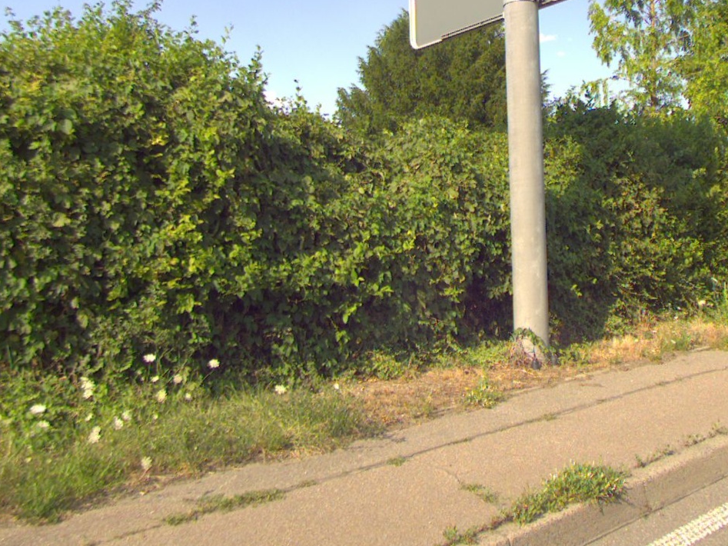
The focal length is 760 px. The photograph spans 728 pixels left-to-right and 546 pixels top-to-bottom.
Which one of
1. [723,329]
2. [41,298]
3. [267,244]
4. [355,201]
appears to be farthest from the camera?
[723,329]

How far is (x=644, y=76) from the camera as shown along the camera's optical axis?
17172 millimetres

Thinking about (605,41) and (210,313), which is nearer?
(210,313)

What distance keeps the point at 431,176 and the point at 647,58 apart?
1110 centimetres

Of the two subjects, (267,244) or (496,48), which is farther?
(496,48)

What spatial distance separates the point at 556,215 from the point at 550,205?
0.95 ft

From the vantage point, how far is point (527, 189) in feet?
21.0

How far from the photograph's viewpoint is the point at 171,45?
206 inches

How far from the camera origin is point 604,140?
823 centimetres

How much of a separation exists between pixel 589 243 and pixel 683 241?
1404mm

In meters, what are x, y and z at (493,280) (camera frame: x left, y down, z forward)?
(-1.21, 0.06, 7.04)

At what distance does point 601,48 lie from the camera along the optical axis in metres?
17.1

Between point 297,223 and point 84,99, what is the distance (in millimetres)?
1656

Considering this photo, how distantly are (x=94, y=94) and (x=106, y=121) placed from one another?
0.58ft

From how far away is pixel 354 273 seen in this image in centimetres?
624

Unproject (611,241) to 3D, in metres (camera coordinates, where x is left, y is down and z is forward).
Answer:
(-2.59, -0.31, 7.89)

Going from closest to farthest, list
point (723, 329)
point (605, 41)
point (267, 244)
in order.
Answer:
point (267, 244), point (723, 329), point (605, 41)

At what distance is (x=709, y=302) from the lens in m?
8.77

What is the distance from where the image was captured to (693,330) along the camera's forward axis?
769 centimetres

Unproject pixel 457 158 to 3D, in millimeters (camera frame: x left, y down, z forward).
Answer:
(-846, -994, 6812)

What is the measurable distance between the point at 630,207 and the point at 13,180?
633 centimetres

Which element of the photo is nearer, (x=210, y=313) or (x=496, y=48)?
(x=210, y=313)

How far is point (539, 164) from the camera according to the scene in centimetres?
782
